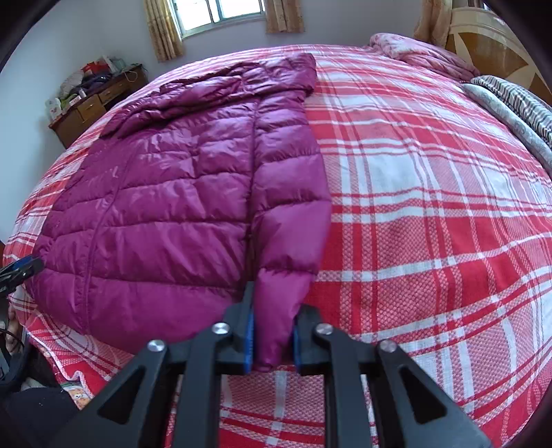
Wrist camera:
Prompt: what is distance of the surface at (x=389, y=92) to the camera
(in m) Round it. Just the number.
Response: 0.27

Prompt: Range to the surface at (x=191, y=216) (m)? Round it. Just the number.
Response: 0.14

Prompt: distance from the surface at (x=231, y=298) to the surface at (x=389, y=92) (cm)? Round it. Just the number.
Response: 40

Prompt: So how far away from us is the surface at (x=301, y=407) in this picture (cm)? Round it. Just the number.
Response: 8

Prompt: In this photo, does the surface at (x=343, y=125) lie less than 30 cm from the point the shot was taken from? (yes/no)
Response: Yes.

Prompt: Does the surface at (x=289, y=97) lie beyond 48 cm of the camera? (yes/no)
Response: No.

